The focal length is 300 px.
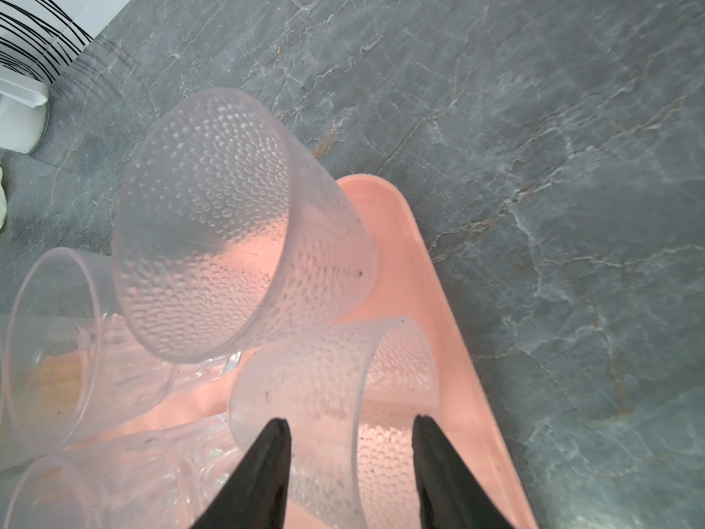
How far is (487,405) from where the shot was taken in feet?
0.42

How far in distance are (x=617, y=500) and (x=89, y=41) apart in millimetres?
643

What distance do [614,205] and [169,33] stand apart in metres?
0.38

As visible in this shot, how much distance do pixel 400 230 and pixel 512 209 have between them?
0.06 m

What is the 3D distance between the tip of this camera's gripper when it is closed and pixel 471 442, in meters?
0.07

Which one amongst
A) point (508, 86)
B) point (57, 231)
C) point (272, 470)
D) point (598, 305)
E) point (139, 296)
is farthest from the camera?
point (57, 231)

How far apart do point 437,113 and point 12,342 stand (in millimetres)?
247

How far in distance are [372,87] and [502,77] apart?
0.07 m

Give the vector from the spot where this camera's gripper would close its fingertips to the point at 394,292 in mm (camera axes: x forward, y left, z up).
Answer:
(65, -24, 36)

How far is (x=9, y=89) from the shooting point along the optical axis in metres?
0.33

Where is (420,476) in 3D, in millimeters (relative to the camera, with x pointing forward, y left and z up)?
(84, -19, -56)

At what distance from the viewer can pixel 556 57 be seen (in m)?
0.14

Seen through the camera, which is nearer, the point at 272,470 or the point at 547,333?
the point at 272,470

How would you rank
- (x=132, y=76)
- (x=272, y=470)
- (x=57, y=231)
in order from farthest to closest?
(x=57, y=231)
(x=132, y=76)
(x=272, y=470)

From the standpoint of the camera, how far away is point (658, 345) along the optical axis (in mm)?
117

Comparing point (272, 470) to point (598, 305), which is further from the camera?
point (598, 305)

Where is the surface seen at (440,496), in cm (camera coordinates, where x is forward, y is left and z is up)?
(6.9, -2.0, -5.0)

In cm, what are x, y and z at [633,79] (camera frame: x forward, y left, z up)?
(13.0, -12.2, 7.5)

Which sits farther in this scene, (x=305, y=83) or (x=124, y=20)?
(x=124, y=20)

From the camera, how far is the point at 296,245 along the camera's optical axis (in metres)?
0.08

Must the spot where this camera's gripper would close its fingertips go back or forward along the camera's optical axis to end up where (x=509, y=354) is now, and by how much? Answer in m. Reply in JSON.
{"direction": "forward", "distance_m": 0.043}

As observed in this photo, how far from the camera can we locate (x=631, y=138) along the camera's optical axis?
0.13 m

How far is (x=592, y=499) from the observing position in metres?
0.12

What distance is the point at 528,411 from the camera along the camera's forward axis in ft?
0.43

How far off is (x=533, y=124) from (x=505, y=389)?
119 mm

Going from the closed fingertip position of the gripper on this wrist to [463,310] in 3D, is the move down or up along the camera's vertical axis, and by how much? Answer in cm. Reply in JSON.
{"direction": "up", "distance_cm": 2.9}

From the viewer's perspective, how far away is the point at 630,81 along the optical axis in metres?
0.13
